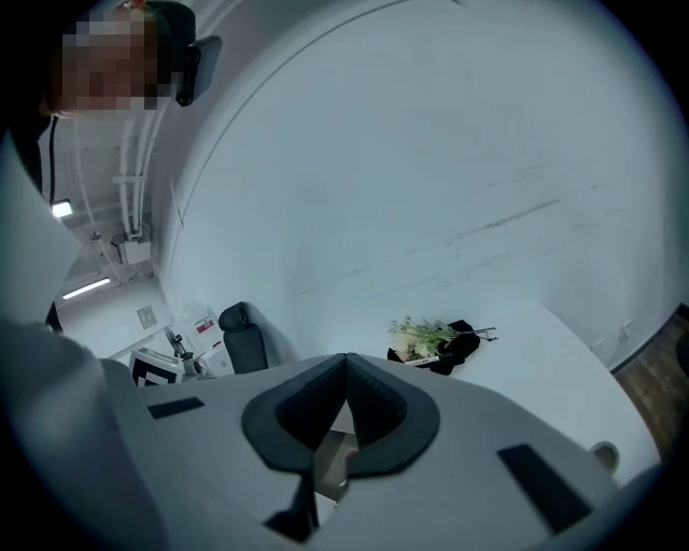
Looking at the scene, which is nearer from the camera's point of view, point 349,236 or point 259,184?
point 349,236

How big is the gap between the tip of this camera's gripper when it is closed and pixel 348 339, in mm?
637

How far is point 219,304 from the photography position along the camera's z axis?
1197 millimetres

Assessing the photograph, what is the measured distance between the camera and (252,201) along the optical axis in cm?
71.7

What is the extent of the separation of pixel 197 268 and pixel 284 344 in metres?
1.21

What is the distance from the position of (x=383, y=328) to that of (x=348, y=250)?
0.34 metres

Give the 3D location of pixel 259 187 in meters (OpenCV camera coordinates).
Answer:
(-0.409, -0.411, 0.676)

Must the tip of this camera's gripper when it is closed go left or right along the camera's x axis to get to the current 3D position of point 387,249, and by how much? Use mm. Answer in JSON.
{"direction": "right", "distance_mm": 147}

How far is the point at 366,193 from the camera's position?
502mm

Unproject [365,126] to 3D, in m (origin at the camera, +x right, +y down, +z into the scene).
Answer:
(0.069, -0.493, 0.432)

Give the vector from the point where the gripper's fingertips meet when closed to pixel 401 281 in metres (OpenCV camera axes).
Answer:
(0.198, -0.025, 0.429)

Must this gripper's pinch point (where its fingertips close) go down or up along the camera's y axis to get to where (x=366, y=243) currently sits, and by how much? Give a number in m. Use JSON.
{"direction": "up", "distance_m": 0.154}

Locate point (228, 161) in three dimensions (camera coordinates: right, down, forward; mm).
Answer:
(-686, -658, 724)

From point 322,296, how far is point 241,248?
0.58 meters

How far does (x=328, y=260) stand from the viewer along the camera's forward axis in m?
0.63

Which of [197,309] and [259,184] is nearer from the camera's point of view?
[259,184]

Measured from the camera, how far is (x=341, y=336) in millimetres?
705

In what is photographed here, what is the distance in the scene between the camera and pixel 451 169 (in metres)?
0.38

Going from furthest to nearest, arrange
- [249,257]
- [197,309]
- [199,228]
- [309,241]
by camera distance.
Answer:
[197,309], [199,228], [249,257], [309,241]

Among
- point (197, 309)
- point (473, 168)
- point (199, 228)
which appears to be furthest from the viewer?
point (197, 309)

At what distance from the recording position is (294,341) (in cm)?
86.5

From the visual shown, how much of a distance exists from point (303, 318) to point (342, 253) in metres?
0.40

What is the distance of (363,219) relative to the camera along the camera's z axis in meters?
0.53

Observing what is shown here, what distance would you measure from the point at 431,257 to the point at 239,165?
1.03m

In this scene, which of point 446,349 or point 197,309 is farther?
point 197,309

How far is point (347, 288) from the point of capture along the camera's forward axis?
629mm

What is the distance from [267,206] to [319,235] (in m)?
0.32
